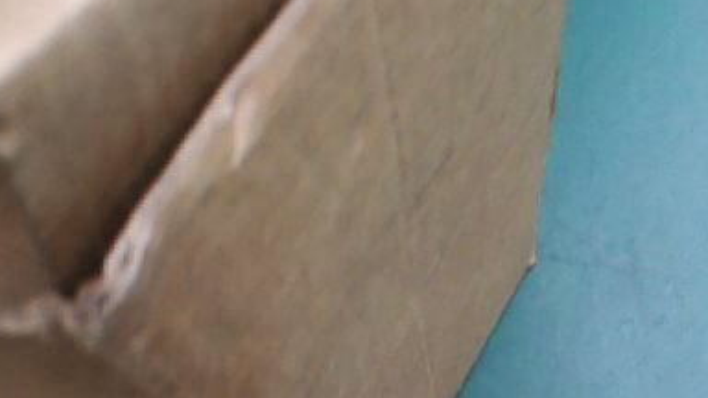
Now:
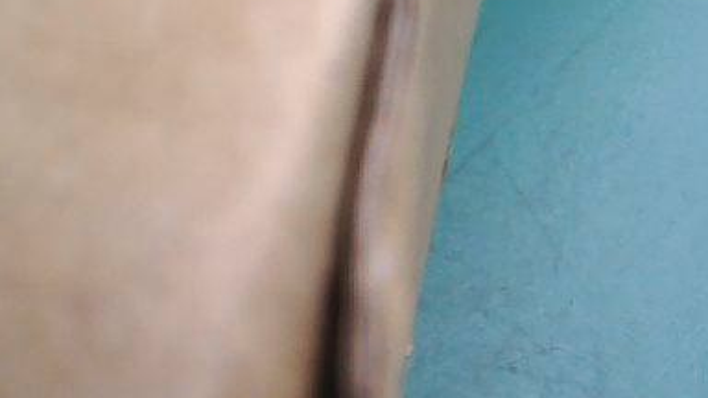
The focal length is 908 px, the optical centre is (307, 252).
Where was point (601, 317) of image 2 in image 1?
[634, 208]
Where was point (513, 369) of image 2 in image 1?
[554, 257]
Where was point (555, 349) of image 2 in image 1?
[592, 237]
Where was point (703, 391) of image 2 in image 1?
out of view
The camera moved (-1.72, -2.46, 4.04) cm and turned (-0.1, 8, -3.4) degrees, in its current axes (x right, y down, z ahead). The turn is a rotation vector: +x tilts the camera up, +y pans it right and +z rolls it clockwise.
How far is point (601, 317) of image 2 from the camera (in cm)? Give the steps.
Match in image 1: (634, 208)
Lens distortion: small
Corrected for the turn = (634, 208) rotated by (0.1, -8, 3.4) degrees = (499, 223)
Parallax in x = 499 - 601 = -102 px
Pixels from centre = 499 - 307 = 192 px
Depth = (focal length * move right - pixels from centre * move ahead) / parallax = (908 * (-1.72) - 192 * 4.04) / (-102) = (-1561.76 - 775.68) / (-102) = -2337.44 / (-102) = 22.9 cm
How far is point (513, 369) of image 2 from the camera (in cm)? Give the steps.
Match in image 1: (554, 257)
Lens distortion: small
Corrected for the turn = (554, 257) rotated by (0.1, -8, 3.4) degrees = (421, 266)
Parallax in y = 266 - 369 = -103 px
Pixels from centre = 266 - 252 = 14 px
Depth = (focal length * move down - pixels from centre * move ahead) / parallax = (908 * (-2.46) - 14 * 4.04) / (-103) = (-2233.68 - 56.56) / (-103) = -2290.24 / (-103) = 22.2 cm
